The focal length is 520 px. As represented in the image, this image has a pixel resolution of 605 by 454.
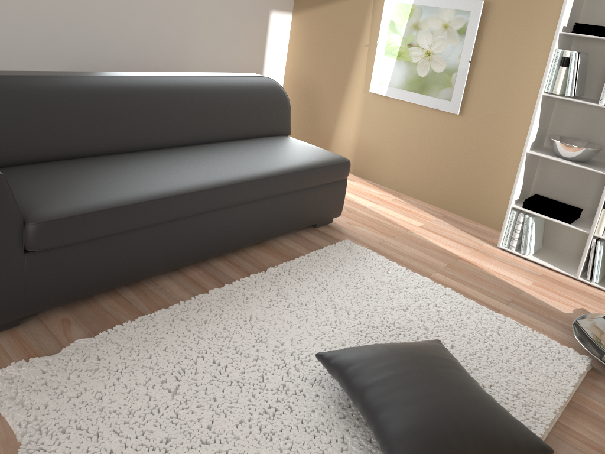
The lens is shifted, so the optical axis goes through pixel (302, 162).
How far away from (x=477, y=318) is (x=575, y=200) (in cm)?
139

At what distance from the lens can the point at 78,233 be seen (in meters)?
2.03

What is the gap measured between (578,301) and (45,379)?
8.72 feet

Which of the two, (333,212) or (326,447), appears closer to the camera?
(326,447)

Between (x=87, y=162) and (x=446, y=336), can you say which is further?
(x=87, y=162)

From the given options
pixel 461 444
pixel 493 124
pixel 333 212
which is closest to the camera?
pixel 461 444

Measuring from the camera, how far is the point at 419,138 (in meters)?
4.11

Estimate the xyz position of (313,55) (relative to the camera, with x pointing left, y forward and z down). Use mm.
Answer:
(-100, 4735, -977)

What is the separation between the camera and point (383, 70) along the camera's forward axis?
4228mm

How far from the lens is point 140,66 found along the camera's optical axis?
3849 mm

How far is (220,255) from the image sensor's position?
282 cm

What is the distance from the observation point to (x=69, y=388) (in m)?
1.71

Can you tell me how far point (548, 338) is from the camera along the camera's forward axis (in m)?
2.42

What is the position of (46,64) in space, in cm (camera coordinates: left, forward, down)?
(165, 335, -63)

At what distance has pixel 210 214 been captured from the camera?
257cm

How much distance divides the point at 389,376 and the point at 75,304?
1.35 metres

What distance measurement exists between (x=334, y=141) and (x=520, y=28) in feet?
5.96

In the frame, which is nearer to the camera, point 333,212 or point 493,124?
point 333,212

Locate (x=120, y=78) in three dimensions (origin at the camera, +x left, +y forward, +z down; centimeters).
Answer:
(99, 283, -45)

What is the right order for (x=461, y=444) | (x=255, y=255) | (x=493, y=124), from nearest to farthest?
(x=461, y=444)
(x=255, y=255)
(x=493, y=124)

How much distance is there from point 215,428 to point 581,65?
9.21ft

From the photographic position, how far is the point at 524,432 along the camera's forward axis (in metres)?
1.66

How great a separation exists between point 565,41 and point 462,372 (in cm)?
225
